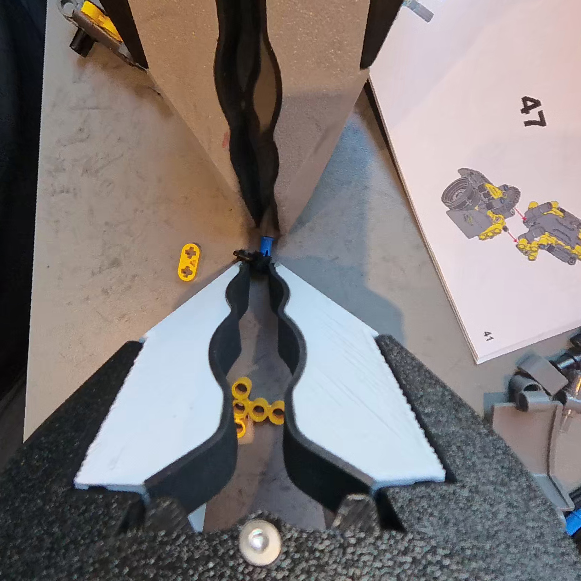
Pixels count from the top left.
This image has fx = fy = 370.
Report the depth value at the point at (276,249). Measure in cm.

~15.4 cm

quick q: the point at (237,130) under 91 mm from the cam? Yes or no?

No

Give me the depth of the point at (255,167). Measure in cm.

~13.3 cm

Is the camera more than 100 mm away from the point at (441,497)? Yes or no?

No

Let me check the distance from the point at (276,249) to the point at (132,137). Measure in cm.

~7.7 cm

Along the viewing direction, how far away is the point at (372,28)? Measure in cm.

~9.1 cm

